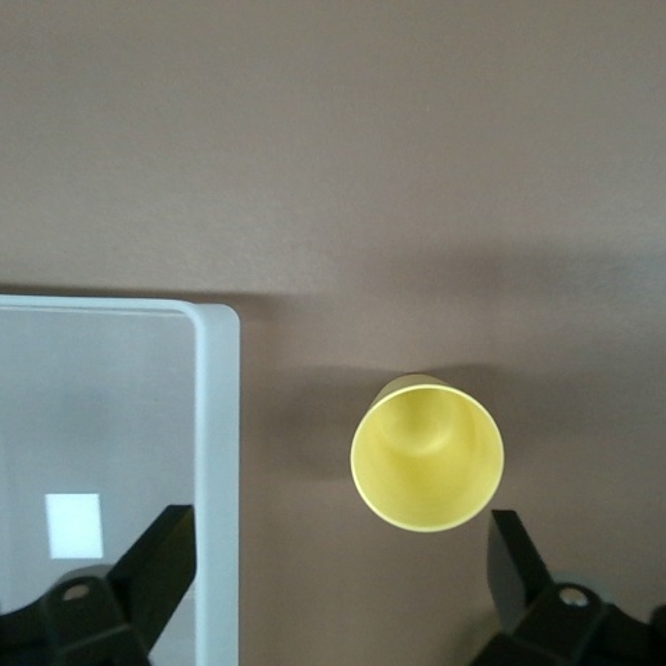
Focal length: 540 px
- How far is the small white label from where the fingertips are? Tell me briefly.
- Measured from the fingertips, the small white label is 28.3 centimeters away.
